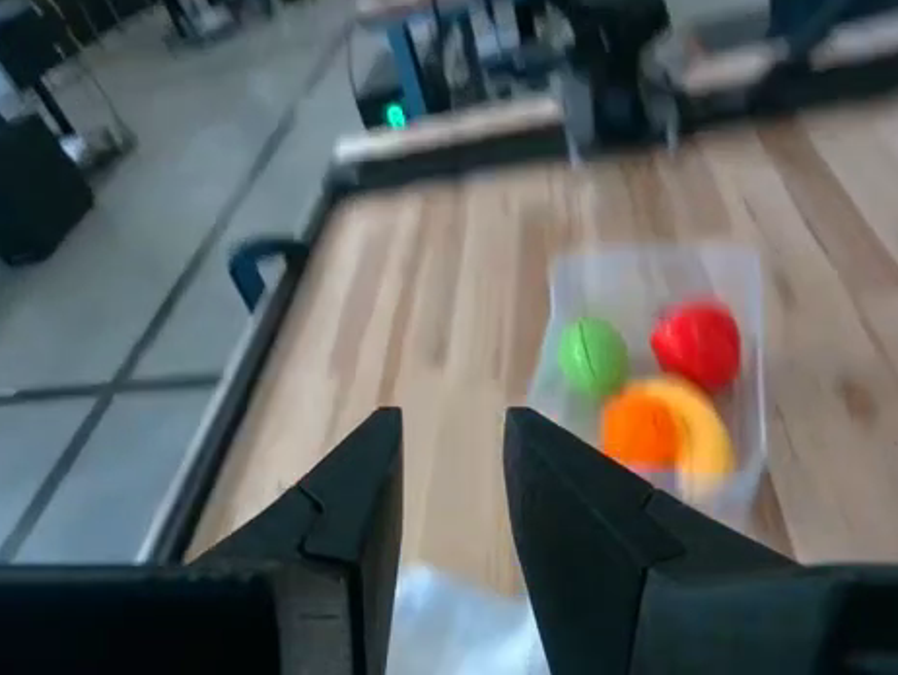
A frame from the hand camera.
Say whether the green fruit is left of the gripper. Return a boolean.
False
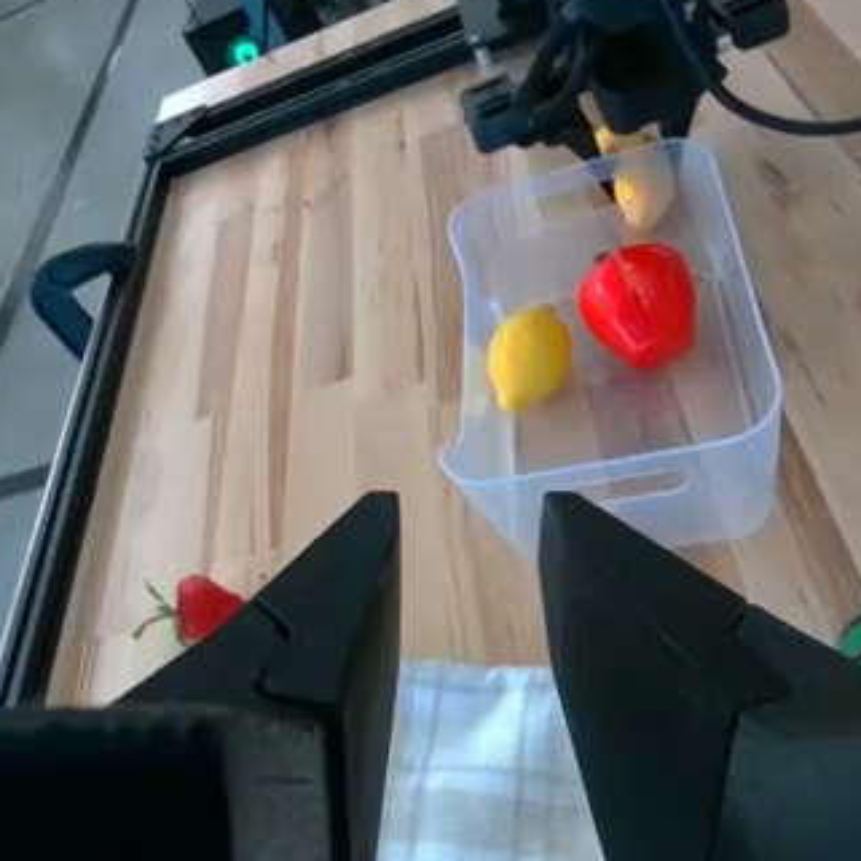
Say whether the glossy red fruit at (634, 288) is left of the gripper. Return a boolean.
False
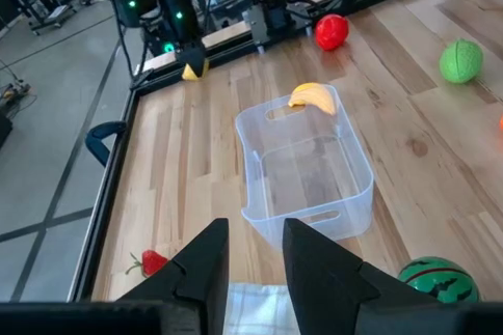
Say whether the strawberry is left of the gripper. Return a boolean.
True
